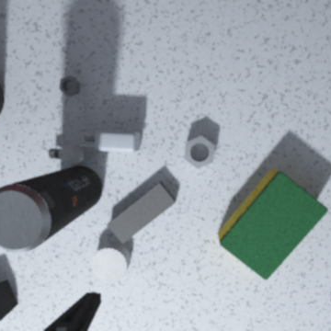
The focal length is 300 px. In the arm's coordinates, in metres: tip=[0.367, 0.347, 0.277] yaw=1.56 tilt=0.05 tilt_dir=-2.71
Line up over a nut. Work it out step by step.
Nut: at (200, 162)
Where the gripper would land: (203, 197)
Gap right in the picture ≈ -0.003 m
Gap up in the picture ≈ 0.043 m
Picture right, in the arm's axes = (cos(yaw), sin(yaw)) = (cos(1.56), sin(1.56)) = (0.011, 1.000)
Picture up, in the arm's axes = (-sin(yaw), cos(yaw)) = (-1.000, 0.011)
Move = gap right × picture right + gap up × picture up = -0.003 × (0.011, 1.000) + 0.043 × (-1.000, 0.011) = (-0.043, -0.003) m
Goal = tip + move = (0.367, 0.347) + (-0.043, -0.003) = (0.324, 0.344) m
Length of the move = √((-0.043)² + (-0.003)²) = 0.043 m
Lined up already (within 0.02 m)? 0.043 ≥ 0.02, so no
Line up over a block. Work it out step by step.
Block: at (142, 213)
Where the gripper would land: (203, 197)
Gap right in the picture ≈ -0.070 m
Gap up in the picture ≈ -0.014 m
Picture right, in the arm's axes = (cos(yaw), sin(yaw)) = (cos(1.56), sin(1.56)) = (0.011, 1.000)
Picture up, in the arm's axes = (-sin(yaw), cos(yaw)) = (-1.000, 0.011)
Move = gap right × picture right + gap up × picture up = -0.070 × (0.011, 1.000) + (-0.014) × (-1.000, 0.011) = (0.013, -0.070) m
Goal = tip + move = (0.367, 0.347) + (0.013, -0.070) = (0.380, 0.277) m
Length of the move = √(0.013² + (-0.070)²) = 0.071 m
Lined up already (within 0.02 m)? 0.071 ≥ 0.02, so no
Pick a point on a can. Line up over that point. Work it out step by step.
Can: at (39, 207)
Where the gripper would land: (203, 197)
Gap right in the picture ≈ -0.123 m
Gap up in the picture ≈ 0.024 m (as if seen from straight overhead; perspective puts the point's pixel below the landing spot)
Picture right, in the arm's axes = (cos(yaw), sin(yaw)) = (cos(1.56), sin(1.56)) = (0.011, 1.000)
Picture up, in the arm's axes = (-sin(yaw), cos(yaw)) = (-1.000, 0.011)
Move = gap right × picture right + gap up × picture up = -0.123 × (0.011, 1.000) + 0.024 × (-1.000, 0.011) = (-0.025, -0.123) m
Goal = tip + move = (0.367, 0.347) + (-0.025, -0.123) = (0.342, 0.224) m
Length of the move = √((-0.025)² + (-0.123)²) = 0.126 m
Lined up already (within 0.02 m)? 0.126 ≥ 0.02, so no
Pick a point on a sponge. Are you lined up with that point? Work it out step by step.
Sponge: at (270, 223)
Where the gripper would land: (203, 197)
Gap right in the picture ≈ 0.069 m
Gap up in the picture ≈ -0.021 m
Picture right, in the arm's axes = (cos(yaw), sin(yaw)) = (cos(1.56), sin(1.56)) = (0.011, 1.000)
Picture up, in the arm's axes = (-sin(yaw), cos(yaw)) = (-1.000, 0.011)
Move = gap right × picture right + gap up × picture up = 0.069 × (0.011, 1.000) + (-0.021) × (-1.000, 0.011) = (0.022, 0.069) m
Goal = tip + move = (0.367, 0.347) + (0.022, 0.069) = (0.389, 0.416) m
Length of the move = √(0.022² + 0.069²) = 0.072 m
Lined up (within 0.02 m)? 0.072 ≥ 0.02, so no
